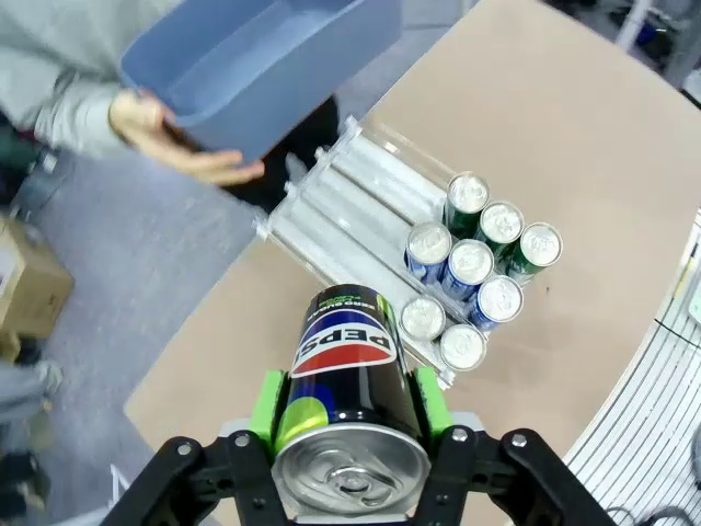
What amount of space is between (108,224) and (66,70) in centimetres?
164.9

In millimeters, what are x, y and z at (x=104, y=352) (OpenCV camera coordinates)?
(-1171, 410, 1577)

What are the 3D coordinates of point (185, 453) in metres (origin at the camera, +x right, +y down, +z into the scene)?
(-0.047, 0.053, 0.095)

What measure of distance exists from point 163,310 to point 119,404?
1.652 ft

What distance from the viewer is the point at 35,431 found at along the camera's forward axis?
60.75 inches

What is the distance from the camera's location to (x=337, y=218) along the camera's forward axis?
60.8cm

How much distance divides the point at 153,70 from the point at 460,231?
0.441m

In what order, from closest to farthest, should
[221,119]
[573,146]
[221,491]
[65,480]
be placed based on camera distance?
1. [221,491]
2. [221,119]
3. [573,146]
4. [65,480]

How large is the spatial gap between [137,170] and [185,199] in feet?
1.323

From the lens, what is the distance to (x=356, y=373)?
12.2 cm

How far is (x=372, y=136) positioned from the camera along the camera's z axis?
0.638 metres

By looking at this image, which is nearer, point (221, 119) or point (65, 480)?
point (221, 119)

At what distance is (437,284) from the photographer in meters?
0.550

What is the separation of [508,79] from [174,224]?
152.9 cm

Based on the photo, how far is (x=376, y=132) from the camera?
25.17 inches

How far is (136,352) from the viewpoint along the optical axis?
1554 millimetres

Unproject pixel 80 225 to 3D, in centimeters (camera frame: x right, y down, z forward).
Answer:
(-148.4, -21.9, 178.7)

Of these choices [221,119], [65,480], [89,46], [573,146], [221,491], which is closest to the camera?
[221,491]

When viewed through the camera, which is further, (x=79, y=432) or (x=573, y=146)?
(x=79, y=432)

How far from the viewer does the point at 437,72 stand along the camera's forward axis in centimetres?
65.1

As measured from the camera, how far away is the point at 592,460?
57.7cm

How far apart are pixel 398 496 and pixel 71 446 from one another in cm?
217.2

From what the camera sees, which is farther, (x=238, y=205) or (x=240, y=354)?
(x=238, y=205)
